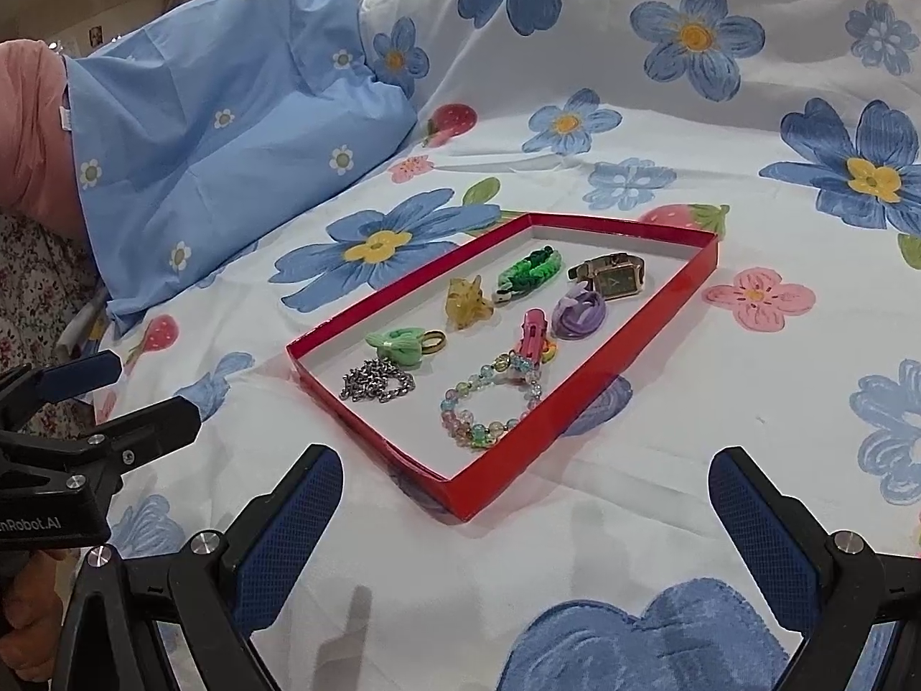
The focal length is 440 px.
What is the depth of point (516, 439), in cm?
19.2
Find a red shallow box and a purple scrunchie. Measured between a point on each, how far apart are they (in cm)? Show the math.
Red shallow box: at (591, 238), depth ≈ 41.8 cm
Purple scrunchie: at (578, 312), depth ≈ 30.2 cm
Gap across the image ≈ 7.9 cm
Depth gap = 41.8 − 30.2 = 11.6 cm
Distance = √(gap across the image² + depth gap²) = √(7.9² + 11.6²) = 14.0 cm
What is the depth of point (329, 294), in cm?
42.6
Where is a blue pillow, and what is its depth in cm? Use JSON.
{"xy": [244, 108], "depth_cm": 67.7}
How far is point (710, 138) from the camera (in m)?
0.504
